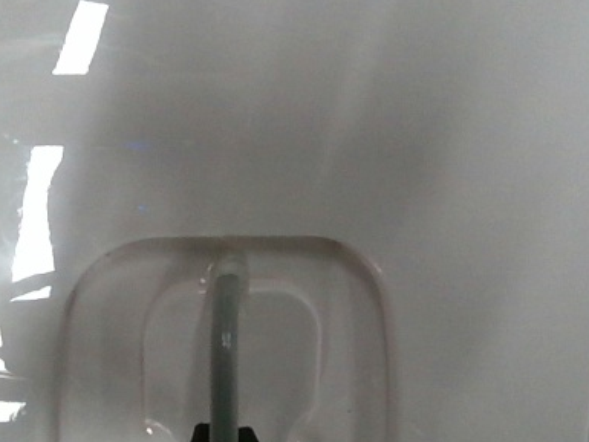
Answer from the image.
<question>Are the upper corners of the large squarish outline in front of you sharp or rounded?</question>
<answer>They are rounded.</answer>
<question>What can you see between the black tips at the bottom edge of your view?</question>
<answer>A thin, straight rod is between the black tips.</answer>
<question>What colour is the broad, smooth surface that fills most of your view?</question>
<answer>It looks grey.</answer>
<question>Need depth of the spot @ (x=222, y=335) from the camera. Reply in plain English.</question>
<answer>Somewhere near 16.1 centimeters.</answer>
